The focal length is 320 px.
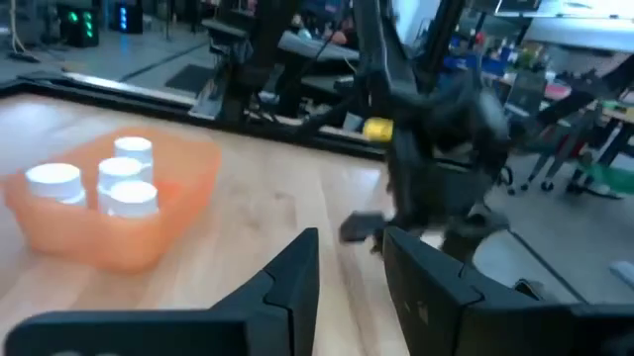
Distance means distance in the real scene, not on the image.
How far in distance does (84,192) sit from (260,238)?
181 millimetres

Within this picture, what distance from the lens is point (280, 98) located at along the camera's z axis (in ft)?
3.428

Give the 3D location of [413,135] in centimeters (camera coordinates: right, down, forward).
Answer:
(10.0, -4.8, 34.0)

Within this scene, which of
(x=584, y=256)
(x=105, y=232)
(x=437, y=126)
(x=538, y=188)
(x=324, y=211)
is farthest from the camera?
(x=538, y=188)

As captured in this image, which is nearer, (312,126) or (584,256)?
(312,126)

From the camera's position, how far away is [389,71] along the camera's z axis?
0.370 meters

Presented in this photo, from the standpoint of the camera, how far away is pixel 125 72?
11.658ft

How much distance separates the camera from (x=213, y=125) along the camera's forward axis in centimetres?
63.5

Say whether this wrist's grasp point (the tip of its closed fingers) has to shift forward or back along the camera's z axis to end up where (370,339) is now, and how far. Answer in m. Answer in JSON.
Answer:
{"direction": "forward", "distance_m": 0.186}

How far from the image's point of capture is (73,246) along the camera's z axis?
0.281 metres

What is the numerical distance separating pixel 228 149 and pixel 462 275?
0.550 metres

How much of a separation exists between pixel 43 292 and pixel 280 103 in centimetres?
86.7

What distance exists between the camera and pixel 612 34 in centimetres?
392.9

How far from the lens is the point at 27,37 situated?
3.506m

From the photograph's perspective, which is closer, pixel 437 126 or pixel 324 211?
pixel 437 126

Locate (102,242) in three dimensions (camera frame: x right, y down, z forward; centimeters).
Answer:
(-18.9, 5.4, 27.6)

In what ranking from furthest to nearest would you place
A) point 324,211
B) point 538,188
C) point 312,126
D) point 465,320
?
point 538,188 → point 312,126 → point 324,211 → point 465,320

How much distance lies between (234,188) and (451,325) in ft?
1.418

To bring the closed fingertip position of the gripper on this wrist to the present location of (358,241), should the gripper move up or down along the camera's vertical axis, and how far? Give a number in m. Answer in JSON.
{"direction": "down", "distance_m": 0.044}

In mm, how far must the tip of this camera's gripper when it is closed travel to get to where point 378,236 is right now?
221

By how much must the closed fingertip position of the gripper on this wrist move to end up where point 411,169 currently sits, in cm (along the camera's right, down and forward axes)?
(8.2, -3.0, 21.3)

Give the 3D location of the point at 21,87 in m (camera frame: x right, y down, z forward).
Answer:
(-0.525, -0.165, 0.559)

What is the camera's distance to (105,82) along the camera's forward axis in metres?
0.702

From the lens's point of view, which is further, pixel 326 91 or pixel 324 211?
pixel 326 91

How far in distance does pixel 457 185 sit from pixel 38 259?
38.6 cm

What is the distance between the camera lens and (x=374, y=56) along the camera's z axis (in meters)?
0.375

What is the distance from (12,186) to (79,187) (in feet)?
0.146
